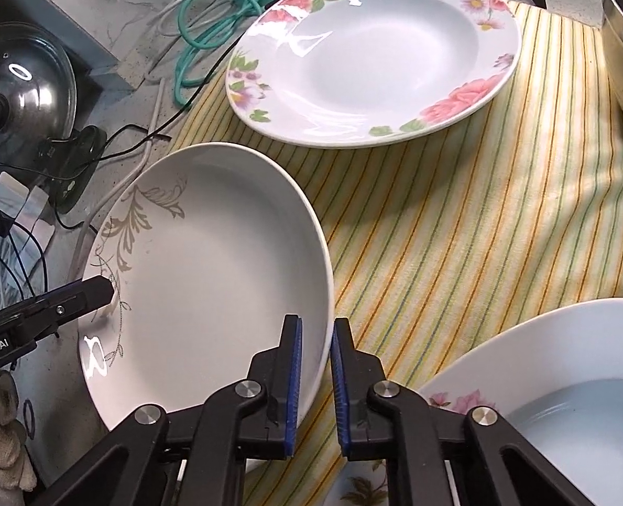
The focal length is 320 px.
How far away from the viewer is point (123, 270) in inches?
7.66

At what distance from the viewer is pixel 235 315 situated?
0.523 ft

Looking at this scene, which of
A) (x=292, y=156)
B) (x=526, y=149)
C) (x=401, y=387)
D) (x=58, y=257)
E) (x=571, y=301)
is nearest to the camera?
(x=401, y=387)

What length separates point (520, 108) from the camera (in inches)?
5.20

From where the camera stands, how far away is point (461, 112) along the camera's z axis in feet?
0.370

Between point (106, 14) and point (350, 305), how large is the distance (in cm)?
46.2

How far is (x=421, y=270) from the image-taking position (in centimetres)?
13.4

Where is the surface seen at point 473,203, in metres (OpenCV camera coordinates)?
(0.072, -0.022, 0.131)

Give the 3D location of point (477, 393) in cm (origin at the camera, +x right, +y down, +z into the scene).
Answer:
(5.5, 4.8, 9.1)

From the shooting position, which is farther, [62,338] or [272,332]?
[62,338]

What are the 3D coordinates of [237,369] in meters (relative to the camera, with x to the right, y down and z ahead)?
(-0.037, 0.058, 0.150)

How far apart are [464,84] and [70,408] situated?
0.426 m

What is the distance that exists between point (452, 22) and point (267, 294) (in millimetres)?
196

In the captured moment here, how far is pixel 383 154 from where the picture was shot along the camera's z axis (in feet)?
0.510

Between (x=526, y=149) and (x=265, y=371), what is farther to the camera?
(x=526, y=149)

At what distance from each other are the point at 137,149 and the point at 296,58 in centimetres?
21.6

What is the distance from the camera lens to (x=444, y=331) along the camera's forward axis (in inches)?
4.85

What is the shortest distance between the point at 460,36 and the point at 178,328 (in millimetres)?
238

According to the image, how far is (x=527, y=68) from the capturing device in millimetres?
136

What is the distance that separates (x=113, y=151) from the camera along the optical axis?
0.328 m

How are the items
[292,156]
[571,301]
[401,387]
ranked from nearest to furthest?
[401,387] → [571,301] → [292,156]

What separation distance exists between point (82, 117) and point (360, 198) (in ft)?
1.777

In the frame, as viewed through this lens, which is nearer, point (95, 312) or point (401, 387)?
point (401, 387)
